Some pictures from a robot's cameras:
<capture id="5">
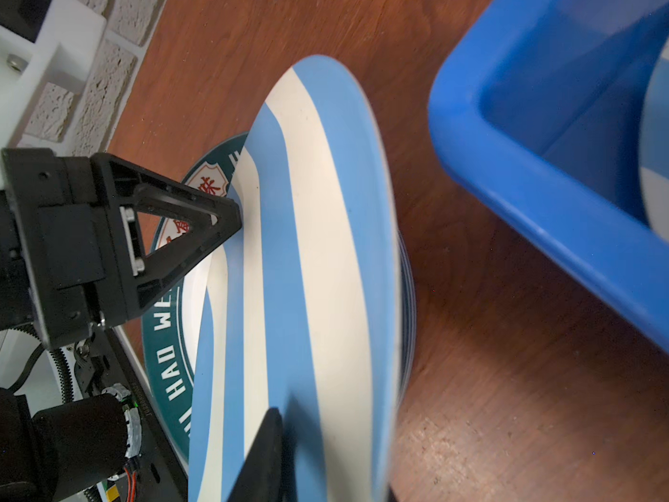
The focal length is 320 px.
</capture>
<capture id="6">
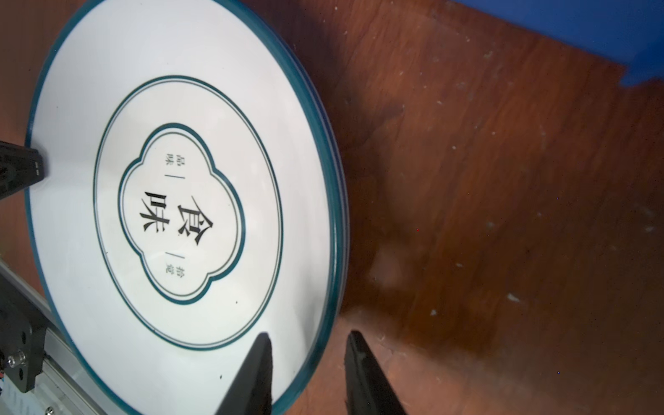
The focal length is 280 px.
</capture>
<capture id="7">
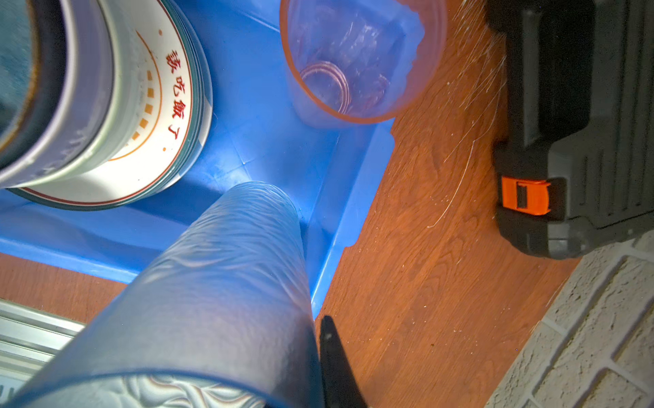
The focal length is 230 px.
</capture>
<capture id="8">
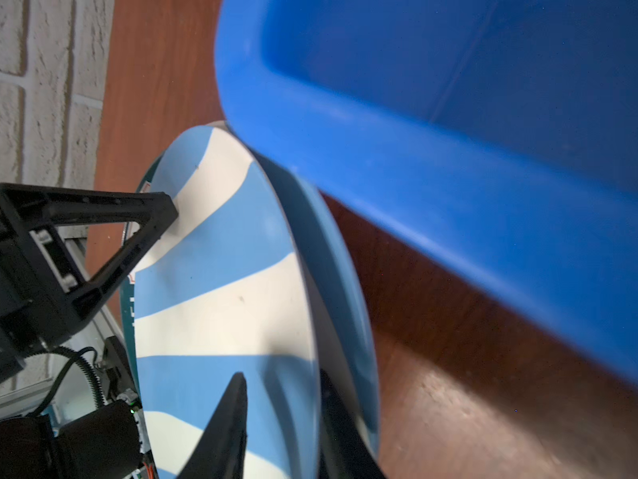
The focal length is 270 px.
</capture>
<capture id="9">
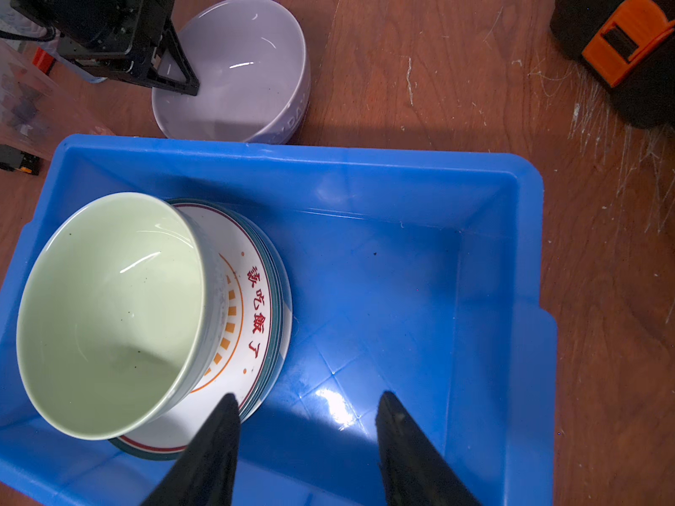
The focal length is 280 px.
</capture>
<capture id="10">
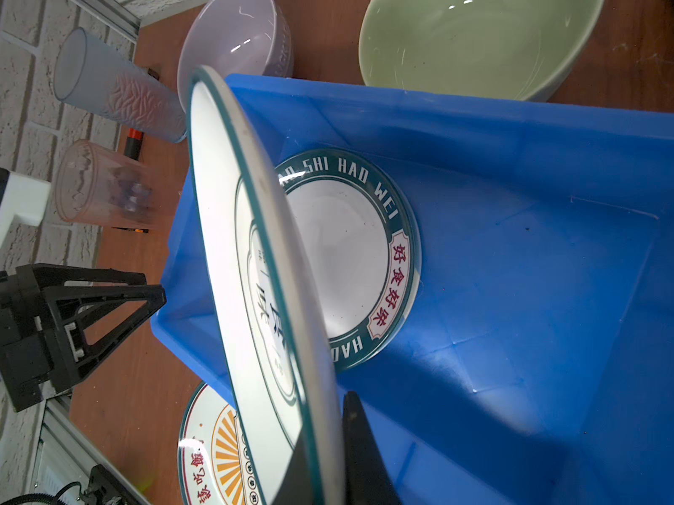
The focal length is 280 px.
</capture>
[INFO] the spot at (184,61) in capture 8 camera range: 0.207 m
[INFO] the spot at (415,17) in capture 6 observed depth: 0.104 m
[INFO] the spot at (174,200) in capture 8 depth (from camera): 0.154 m
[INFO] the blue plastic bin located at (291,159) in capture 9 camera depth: 0.186 m
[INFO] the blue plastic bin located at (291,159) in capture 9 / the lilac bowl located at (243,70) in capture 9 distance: 0.203 m
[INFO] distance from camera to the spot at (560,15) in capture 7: 0.214 m
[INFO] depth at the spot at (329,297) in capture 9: 0.259 m
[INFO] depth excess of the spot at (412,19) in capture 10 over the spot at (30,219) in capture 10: 0.054 m
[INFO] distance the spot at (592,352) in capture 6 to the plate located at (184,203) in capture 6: 0.171 m
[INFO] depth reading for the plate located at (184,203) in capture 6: 0.138 m
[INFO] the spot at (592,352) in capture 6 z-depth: 0.105 m
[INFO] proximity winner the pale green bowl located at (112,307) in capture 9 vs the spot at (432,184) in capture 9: the spot at (432,184) in capture 9
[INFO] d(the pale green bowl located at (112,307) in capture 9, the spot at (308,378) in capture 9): 0.182 m
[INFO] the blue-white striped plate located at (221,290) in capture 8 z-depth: 0.121 m
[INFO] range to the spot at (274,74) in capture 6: 0.098 m
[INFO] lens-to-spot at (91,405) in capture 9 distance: 0.182 m
